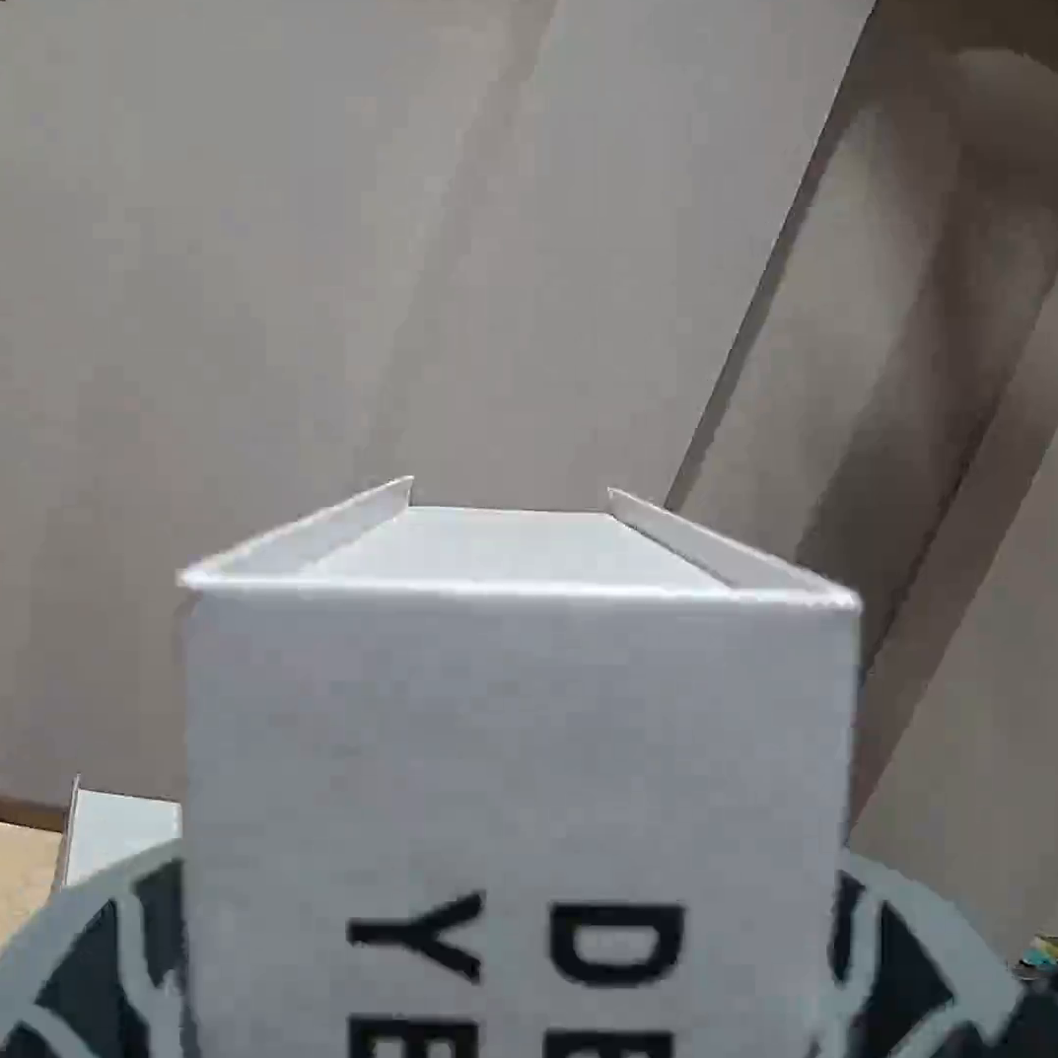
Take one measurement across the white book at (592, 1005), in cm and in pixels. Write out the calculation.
Actual span ~ 5.4 cm
Edge pixels: (189, 1005), (816, 1005)
Span in the image = 816 - 189 = 627 px
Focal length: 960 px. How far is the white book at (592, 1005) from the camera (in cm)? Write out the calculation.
Distance from the camera = focal length * actual span / span in the image = 960 * 5.4 / 627 = 8.3 cm
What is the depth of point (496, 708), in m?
0.075
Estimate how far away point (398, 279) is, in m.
1.608
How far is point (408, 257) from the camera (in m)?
1.600
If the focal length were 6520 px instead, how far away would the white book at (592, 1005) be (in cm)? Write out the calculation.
Distance from the camera = focal length * actual span / span in the image = 6520 * 5.4 / 627 = 56.2 cm
